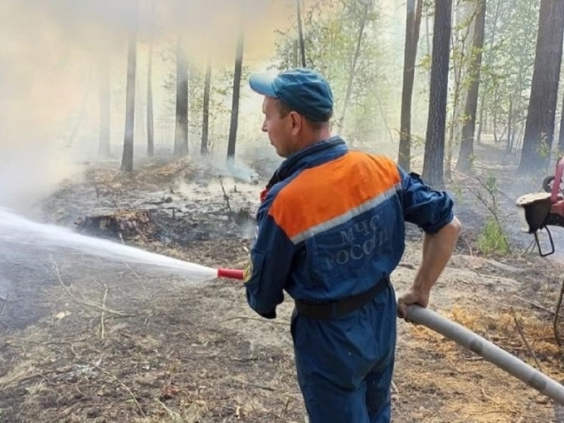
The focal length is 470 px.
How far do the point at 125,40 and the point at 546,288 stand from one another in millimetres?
13334

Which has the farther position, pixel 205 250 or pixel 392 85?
pixel 392 85

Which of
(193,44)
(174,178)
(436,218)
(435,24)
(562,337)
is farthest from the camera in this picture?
(193,44)

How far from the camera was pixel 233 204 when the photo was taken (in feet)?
30.6

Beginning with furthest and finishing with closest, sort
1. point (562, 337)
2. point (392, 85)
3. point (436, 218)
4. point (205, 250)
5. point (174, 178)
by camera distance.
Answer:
point (392, 85), point (174, 178), point (205, 250), point (562, 337), point (436, 218)

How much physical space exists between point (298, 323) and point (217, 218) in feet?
21.2

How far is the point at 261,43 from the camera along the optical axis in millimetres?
17203

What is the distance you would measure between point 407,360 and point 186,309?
2.05 meters

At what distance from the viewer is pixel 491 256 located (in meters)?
6.54

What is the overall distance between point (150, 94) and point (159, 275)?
20939mm

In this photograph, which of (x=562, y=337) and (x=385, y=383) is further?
(x=562, y=337)

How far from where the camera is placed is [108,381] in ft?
10.4

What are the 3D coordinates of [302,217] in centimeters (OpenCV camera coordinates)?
(7, 2, 158)

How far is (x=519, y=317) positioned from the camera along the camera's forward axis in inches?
171

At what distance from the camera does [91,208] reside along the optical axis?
344 inches

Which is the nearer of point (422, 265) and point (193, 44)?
point (422, 265)

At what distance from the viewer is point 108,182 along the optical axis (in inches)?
489

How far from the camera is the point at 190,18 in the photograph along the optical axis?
542 inches

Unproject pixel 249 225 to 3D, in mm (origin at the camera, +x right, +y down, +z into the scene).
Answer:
(-538, 228, 7867)

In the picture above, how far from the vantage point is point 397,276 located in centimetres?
530

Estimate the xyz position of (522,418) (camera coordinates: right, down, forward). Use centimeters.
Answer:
(147, 127, 288)

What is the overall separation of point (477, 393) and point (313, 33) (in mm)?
17429

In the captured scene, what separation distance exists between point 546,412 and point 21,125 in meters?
11.3
